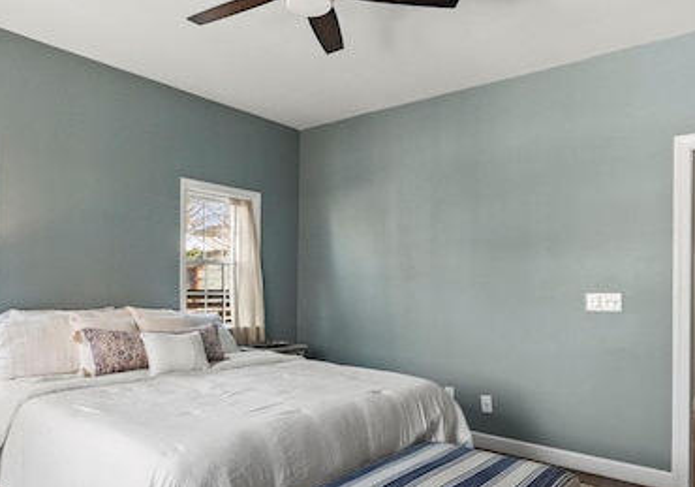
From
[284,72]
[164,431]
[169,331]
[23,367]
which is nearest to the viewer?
[164,431]

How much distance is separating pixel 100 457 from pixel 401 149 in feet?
11.8

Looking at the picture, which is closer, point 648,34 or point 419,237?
point 648,34

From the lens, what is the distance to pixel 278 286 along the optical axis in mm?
5295

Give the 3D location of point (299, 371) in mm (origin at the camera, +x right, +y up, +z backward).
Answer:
(-305, -805, -3245)

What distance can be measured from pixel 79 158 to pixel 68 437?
231 centimetres

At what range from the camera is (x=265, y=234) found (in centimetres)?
517

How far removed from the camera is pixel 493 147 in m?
4.22

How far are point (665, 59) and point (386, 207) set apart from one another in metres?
2.27

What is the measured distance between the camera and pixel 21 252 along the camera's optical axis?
3.39 metres

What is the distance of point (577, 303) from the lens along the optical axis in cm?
375

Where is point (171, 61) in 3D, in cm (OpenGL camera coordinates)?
(-127, 130, -387)

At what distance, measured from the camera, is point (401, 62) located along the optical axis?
3.91 meters

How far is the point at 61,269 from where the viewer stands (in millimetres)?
3586

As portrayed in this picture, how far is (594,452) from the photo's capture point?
3580 mm

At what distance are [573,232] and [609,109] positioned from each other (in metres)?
0.84

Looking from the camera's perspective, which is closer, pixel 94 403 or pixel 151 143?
pixel 94 403

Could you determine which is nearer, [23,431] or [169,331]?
[23,431]

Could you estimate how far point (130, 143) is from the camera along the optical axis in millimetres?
4064

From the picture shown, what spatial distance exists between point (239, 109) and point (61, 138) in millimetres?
1688

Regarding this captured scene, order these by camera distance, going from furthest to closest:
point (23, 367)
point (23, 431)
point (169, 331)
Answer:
point (169, 331) > point (23, 367) > point (23, 431)

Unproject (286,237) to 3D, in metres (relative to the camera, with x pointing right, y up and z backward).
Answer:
(-0.63, 0.04, -5.39)

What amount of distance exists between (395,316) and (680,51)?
2743 mm
